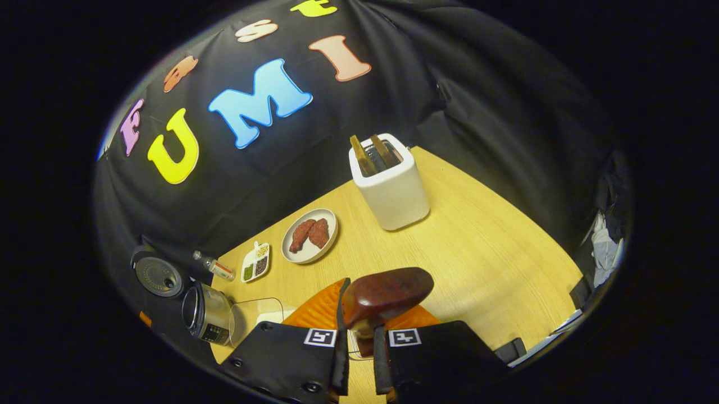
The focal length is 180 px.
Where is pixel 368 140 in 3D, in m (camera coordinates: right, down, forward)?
(0.025, -0.196, 0.452)

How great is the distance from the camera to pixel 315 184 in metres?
0.763

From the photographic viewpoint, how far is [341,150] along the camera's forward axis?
2.372 ft

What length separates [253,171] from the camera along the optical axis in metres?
0.643

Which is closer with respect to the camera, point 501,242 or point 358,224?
point 501,242

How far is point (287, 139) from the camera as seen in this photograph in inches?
24.82

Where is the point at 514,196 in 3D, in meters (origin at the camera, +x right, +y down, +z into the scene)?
(0.664, -0.045, 0.559)

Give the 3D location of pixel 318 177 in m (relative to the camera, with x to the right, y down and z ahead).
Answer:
(-0.175, -0.140, 0.749)

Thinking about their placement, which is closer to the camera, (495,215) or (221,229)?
(495,215)

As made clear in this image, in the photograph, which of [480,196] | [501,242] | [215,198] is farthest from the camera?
[215,198]

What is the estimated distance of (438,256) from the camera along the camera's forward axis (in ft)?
1.027

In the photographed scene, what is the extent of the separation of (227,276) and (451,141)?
114.0 centimetres

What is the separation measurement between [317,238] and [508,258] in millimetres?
461

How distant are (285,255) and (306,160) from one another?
0.435 metres

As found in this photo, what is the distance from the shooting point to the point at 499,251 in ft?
0.822

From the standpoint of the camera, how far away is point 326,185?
0.779 m

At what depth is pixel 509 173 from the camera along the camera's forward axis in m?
0.530

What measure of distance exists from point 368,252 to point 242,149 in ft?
2.115

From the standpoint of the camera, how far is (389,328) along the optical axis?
0.236ft

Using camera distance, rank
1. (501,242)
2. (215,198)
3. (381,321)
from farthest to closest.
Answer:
(215,198) > (501,242) > (381,321)

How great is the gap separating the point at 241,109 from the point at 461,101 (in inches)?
34.71

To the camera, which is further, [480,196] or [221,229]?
[221,229]

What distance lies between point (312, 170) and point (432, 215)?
1.735ft
